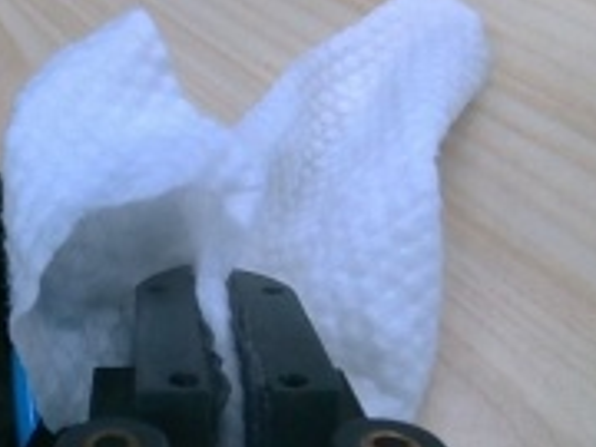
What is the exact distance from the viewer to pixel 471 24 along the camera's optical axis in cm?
14.8

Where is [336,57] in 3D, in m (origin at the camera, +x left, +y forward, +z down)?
(-0.006, 0.135, -0.029)

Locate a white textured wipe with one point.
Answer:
(309, 170)

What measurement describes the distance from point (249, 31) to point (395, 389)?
0.345 feet

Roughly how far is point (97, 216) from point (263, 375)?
2.8cm

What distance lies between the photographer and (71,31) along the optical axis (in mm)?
185

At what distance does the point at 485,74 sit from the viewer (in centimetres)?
15.2

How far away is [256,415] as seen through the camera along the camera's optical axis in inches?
2.94

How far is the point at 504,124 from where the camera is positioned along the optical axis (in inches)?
5.85

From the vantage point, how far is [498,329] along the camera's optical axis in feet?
0.409

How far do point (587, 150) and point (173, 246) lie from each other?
0.086 meters

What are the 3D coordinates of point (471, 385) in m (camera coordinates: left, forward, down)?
(-0.026, 0.118, 0.025)

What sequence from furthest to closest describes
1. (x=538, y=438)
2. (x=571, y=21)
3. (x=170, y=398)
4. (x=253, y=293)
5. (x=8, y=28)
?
(x=8, y=28) → (x=571, y=21) → (x=538, y=438) → (x=253, y=293) → (x=170, y=398)

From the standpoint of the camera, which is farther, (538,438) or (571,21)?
(571,21)

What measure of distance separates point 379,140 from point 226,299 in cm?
4.2

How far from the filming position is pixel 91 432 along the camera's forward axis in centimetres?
6.5

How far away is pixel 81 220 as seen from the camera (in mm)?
84

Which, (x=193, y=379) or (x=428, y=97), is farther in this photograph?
(x=428, y=97)
